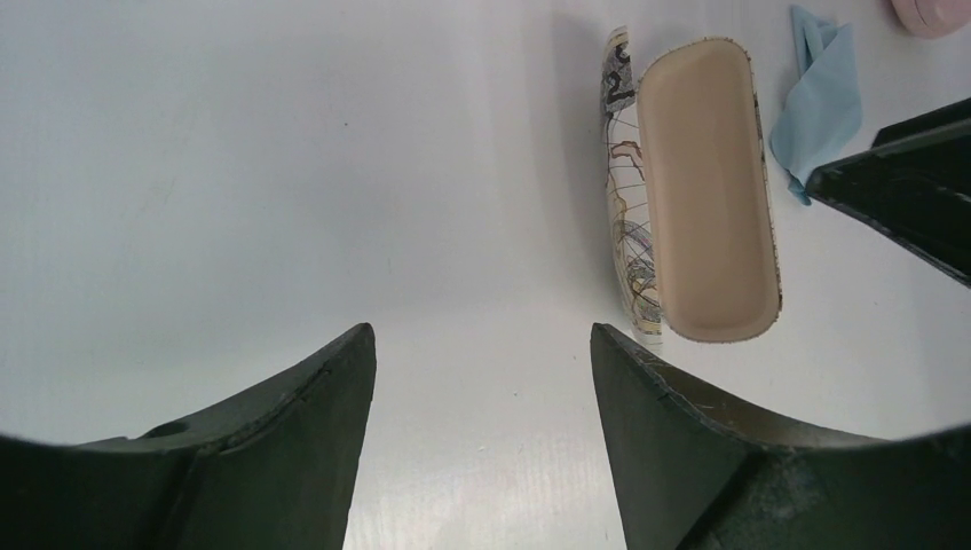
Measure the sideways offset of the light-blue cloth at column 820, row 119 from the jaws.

0.212 m to the right

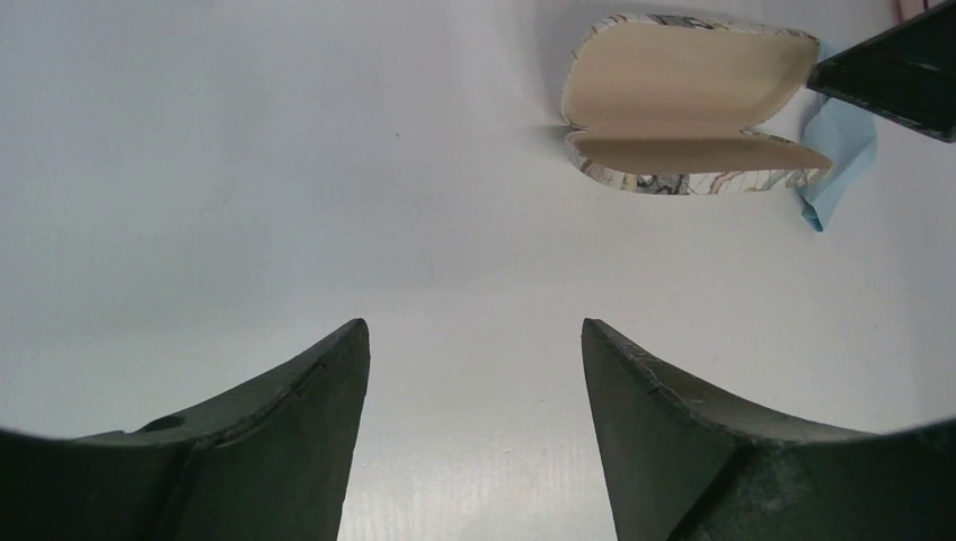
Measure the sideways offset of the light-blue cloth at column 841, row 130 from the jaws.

0.244 m to the right

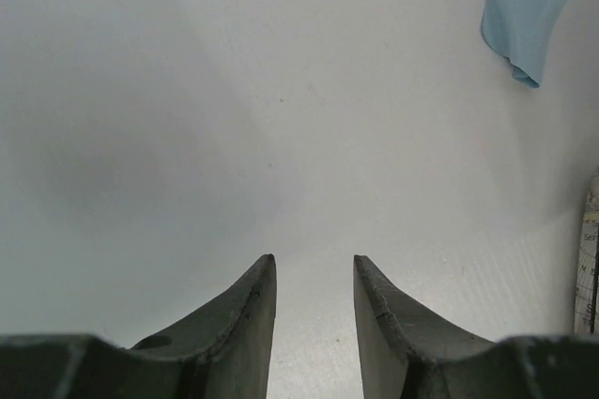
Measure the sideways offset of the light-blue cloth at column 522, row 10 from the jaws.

0.119 m to the right

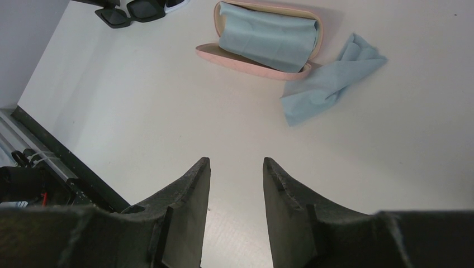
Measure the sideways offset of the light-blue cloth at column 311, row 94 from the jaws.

0.087 m to the right

